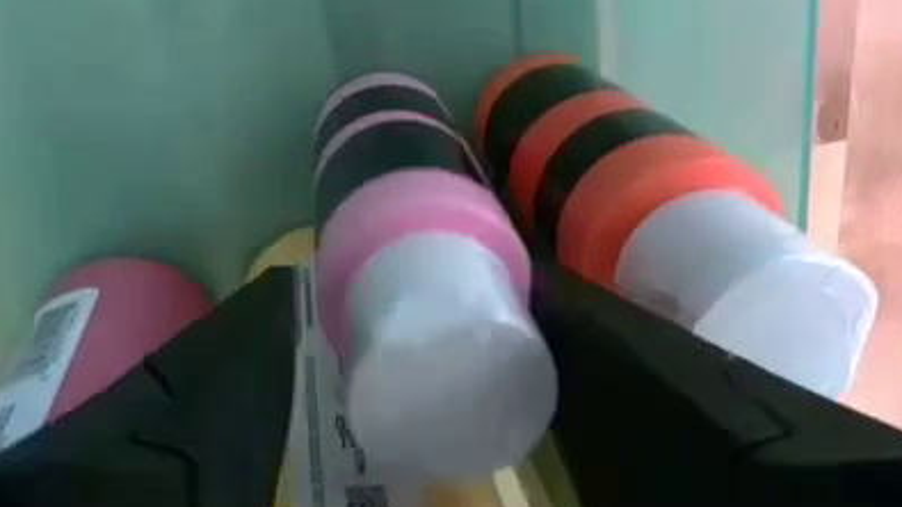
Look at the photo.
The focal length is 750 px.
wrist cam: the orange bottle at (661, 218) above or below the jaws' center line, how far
Up by 0.5in
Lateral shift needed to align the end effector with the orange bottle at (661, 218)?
Right by 1.3in
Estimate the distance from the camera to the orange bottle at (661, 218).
4.2in
